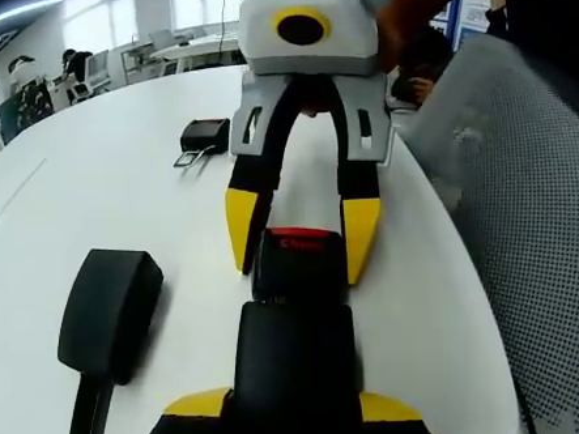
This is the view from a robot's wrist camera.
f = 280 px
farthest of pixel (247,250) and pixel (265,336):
pixel (247,250)
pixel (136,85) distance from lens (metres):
0.657
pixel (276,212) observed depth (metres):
0.207
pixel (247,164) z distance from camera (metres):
0.167
